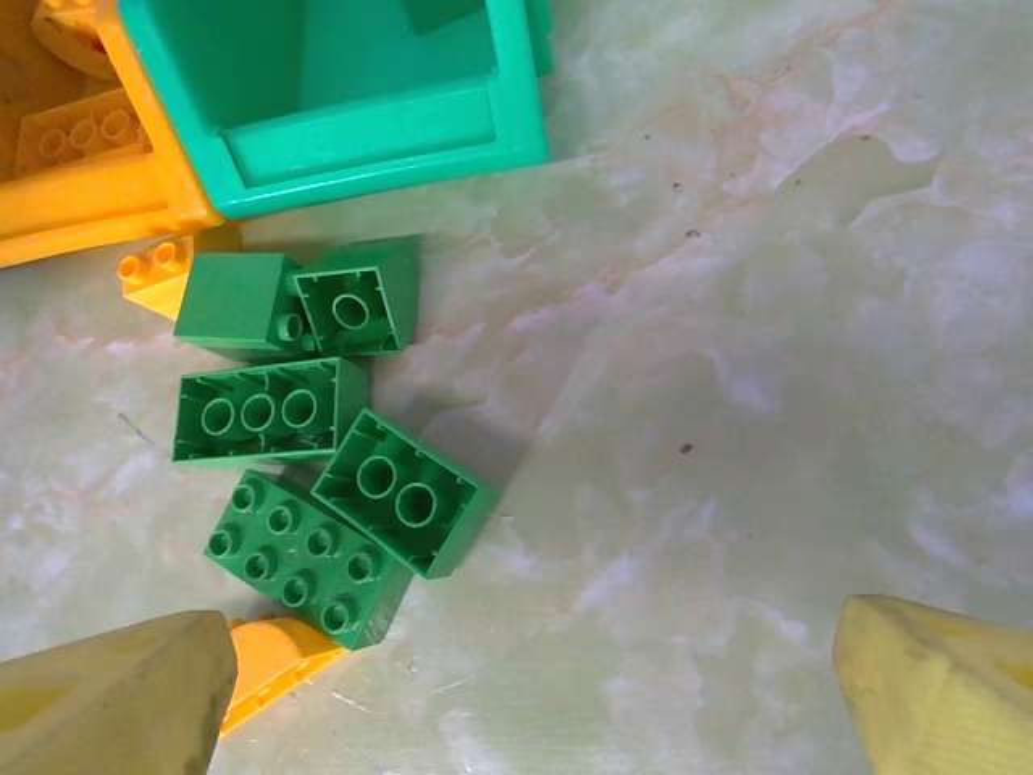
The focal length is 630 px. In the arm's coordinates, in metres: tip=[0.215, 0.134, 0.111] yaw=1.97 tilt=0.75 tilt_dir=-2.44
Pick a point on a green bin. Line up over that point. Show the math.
Green bin: pixel (373, 146)
Going straight down, the gripper lands at: (627, 598)
Offset right in the picture ≈ -0.067 m
Offset up in the picture ≈ 0.143 m
Picture right, in the arm's axes = (cos(yaw), sin(yaw)) = (cos(1.97), sin(1.97)) = (-0.389, 0.921)
Picture up, in the arm's axes = (-sin(yaw), cos(yaw)) = (-0.921, -0.389)
Move = offset right × picture right + offset up × picture up = -0.067 × (-0.389, 0.921) + 0.143 × (-0.921, -0.389) = (-0.106, -0.117) m
New position = tip + move = (0.215, 0.134) + (-0.106, -0.117) = (0.109, 0.017) m
Distance to move = √((-0.106)² + (-0.117)²) = 0.158 m
Already lined up (within 0.02 m)? 0.158 ≥ 0.02, so no
